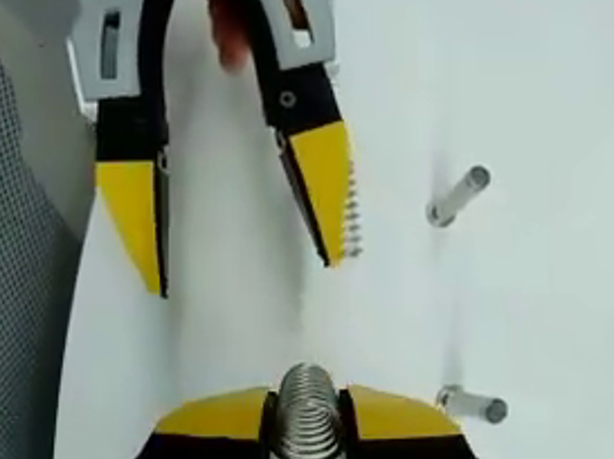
farther from lens, the coil @ (309, 417) or the spot at (581, 95): The spot at (581, 95).
Distance (the coil @ (309, 417), the spot at (421, 424)): 2.9 centimeters.
3D distance between the spot at (581, 95) and the spot at (381, 208): 18.1 centimeters.
the spot at (66, 244) to the spot at (52, 118) dist: 8.1 centimeters.
the spot at (66, 244) depth estimate: 28.0 centimeters.
depth at the spot at (421, 424): 9.1 centimeters.
